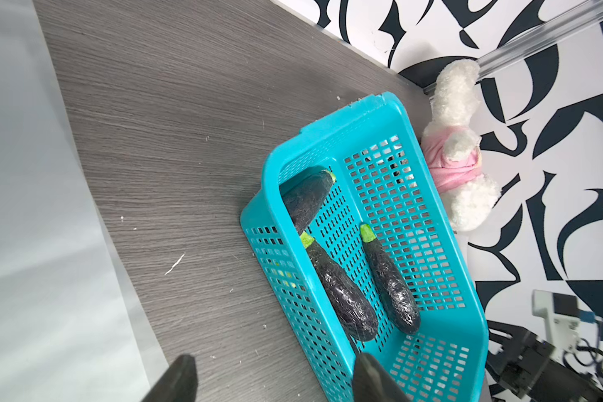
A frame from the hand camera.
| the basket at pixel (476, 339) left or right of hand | Right |
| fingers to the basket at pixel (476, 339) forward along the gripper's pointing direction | 19.9 cm |
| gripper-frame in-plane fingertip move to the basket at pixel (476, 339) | Right: 27.8 cm, down: 22.4 cm |
